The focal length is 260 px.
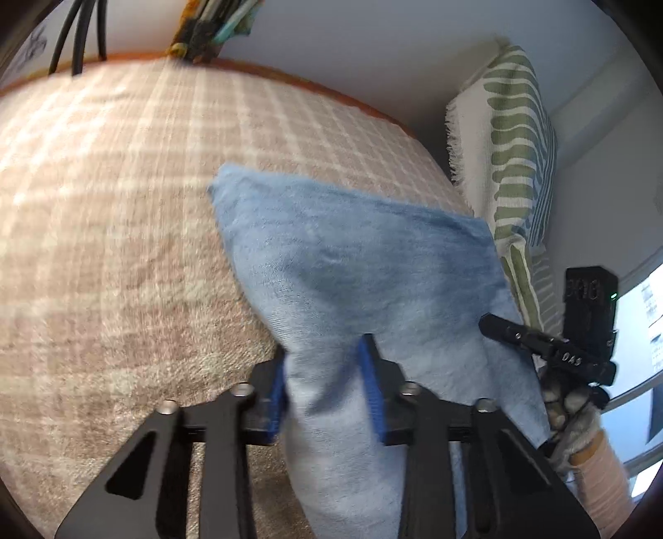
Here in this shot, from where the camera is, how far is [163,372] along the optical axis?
96mm

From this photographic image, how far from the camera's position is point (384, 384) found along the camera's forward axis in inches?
3.26

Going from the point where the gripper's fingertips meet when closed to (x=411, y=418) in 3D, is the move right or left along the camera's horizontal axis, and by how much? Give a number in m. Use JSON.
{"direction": "right", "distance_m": 0.026}

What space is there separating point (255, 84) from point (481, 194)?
0.474m

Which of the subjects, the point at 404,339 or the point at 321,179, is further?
the point at 321,179

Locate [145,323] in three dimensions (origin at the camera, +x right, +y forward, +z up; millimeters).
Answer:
(-89, 100, -23)

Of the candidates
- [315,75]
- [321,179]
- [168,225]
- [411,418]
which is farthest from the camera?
[315,75]

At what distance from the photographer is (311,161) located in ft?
0.716

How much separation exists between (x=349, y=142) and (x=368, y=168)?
0.047 m

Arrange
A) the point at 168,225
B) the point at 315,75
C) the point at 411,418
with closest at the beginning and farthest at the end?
the point at 411,418
the point at 168,225
the point at 315,75

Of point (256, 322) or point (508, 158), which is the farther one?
point (508, 158)

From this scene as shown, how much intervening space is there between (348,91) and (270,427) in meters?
0.536

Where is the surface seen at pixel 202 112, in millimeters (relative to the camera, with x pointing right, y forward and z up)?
(-115, 179, 151)

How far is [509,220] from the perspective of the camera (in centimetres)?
40.8

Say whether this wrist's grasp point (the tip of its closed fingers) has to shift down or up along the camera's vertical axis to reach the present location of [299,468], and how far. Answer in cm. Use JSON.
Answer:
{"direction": "down", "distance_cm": 4.8}

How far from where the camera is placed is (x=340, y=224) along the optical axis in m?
0.158

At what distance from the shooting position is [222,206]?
0.139 meters

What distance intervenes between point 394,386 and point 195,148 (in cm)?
20.2

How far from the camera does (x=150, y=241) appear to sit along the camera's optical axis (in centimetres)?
11.8

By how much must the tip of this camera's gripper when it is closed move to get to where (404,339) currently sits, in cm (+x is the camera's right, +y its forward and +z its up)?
(4.7, 1.5, -0.3)

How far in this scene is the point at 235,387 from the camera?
76 millimetres

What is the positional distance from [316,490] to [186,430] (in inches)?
2.41

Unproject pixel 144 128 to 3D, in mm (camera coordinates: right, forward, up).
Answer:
(-149, 141, 121)

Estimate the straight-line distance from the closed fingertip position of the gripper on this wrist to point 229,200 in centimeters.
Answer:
9.7

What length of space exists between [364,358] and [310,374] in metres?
0.024

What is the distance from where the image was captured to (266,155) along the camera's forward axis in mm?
187

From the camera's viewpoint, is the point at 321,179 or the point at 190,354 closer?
the point at 190,354
